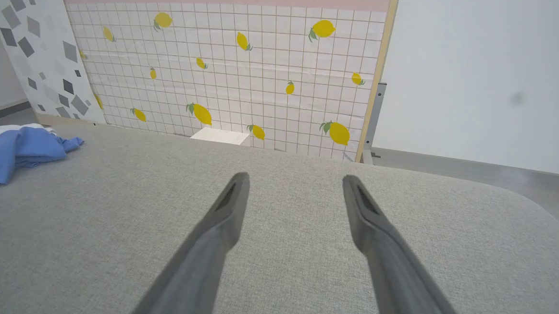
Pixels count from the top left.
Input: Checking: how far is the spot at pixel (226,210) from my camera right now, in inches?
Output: I'd say 3.6 inches.
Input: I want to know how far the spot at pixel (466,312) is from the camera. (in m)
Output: Roughly 0.200 meters.
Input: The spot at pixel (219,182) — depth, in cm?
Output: About 35.0 centimeters.
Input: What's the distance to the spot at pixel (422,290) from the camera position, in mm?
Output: About 56 millimeters from the camera.
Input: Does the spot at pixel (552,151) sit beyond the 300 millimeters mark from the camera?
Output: Yes.
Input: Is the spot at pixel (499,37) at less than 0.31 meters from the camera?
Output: No.
